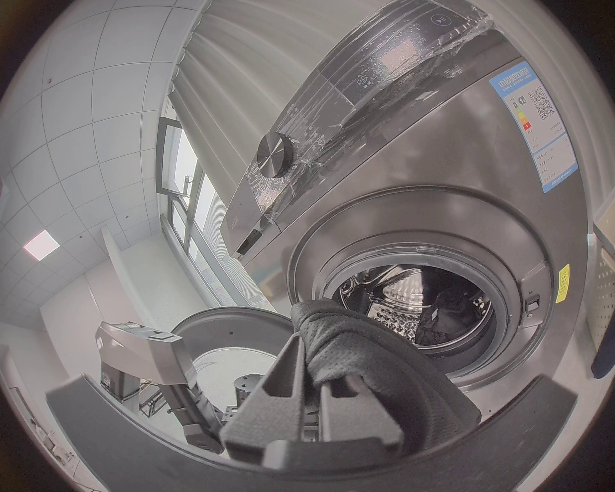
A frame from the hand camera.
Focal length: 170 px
In this image, the depth of the drum located at (448, 314) is roughly 30.3 cm.
The camera sees the surface at (369, 149) at a depth of 14.2 cm.
In this image, the depth of the surface at (328, 96) is roughly 13.3 cm.
Between the surface at (247, 350) and the surface at (321, 259), the one closer to the camera is the surface at (321, 259).
Measured from the camera, the surface at (440, 204) is 13.3 cm away.
